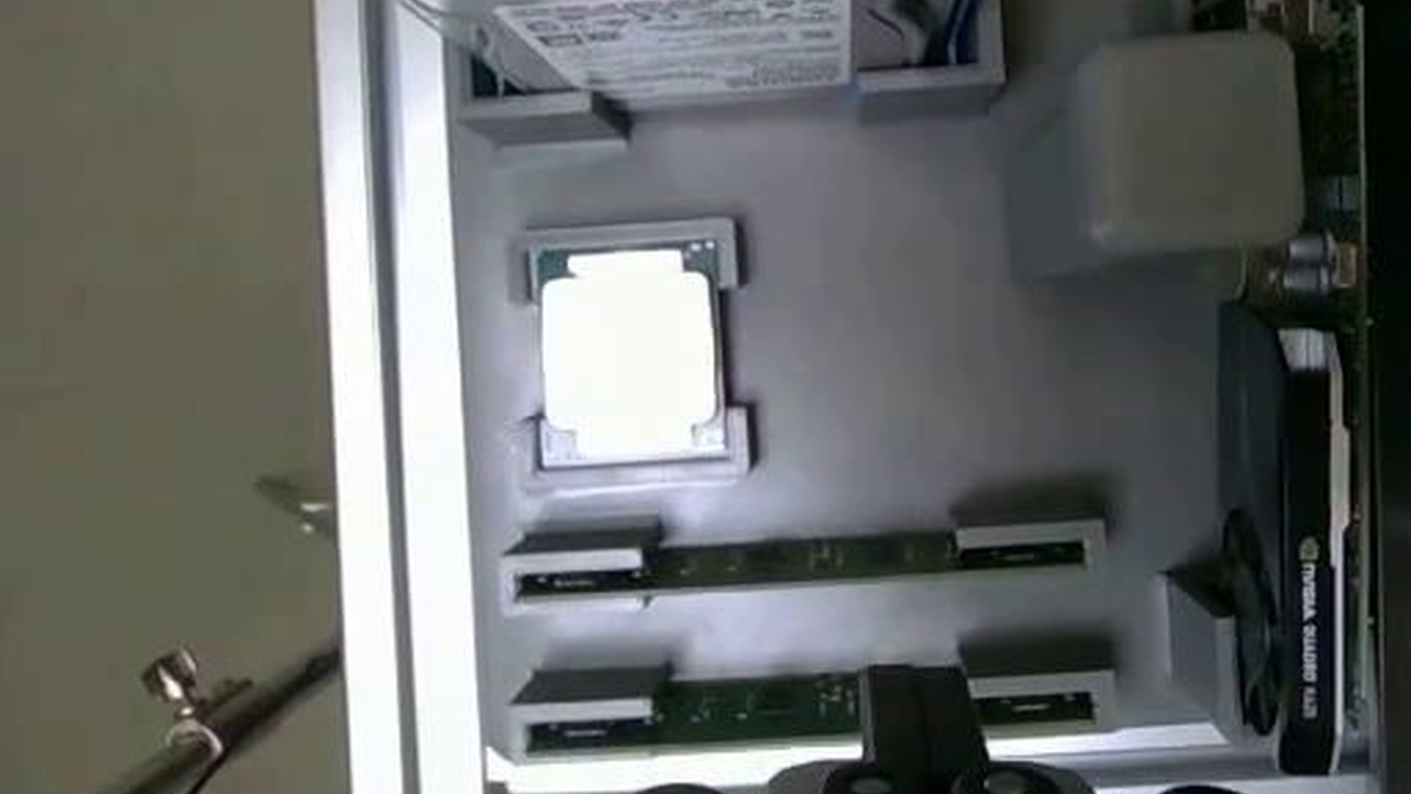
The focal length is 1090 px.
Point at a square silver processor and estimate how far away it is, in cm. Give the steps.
Position in the image: (624, 296)
Edge pixels: (540, 361), (721, 349)
Apparent span = sqrt((721 - 540)**2 + (361 - 349)**2) = 181 px
Real span ~ 4.5 cm
Distance from the camera = focal length * real span / apparent span = 1090 * 4.5 / 181 = 27.1 cm
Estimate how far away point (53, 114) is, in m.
1.19
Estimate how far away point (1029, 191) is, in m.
0.23
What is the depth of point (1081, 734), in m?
0.26
